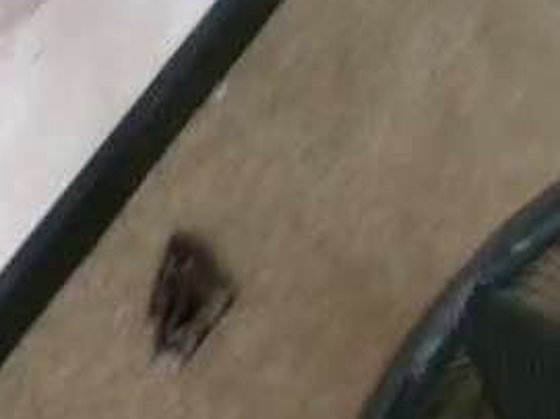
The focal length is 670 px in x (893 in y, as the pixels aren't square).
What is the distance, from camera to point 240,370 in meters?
0.41

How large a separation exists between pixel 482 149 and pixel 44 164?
266 millimetres

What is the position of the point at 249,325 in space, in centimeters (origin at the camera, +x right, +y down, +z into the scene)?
(-2.0, 5.4, 41.7)

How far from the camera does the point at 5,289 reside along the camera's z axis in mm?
380

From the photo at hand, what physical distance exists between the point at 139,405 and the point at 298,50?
21.0 cm

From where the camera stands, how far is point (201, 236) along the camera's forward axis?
0.44 metres

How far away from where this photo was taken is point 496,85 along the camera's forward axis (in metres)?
0.46

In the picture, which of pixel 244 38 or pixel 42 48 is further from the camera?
pixel 244 38

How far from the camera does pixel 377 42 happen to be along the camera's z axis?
476 millimetres

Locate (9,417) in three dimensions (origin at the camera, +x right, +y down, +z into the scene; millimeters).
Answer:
(-169, 98, 392)

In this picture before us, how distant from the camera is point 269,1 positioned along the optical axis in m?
0.47

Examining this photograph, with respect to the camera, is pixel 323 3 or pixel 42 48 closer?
pixel 42 48

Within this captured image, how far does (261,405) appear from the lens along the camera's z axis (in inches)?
15.77

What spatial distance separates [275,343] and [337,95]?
134 millimetres

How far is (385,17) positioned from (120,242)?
0.21 meters

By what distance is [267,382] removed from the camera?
1.330 feet
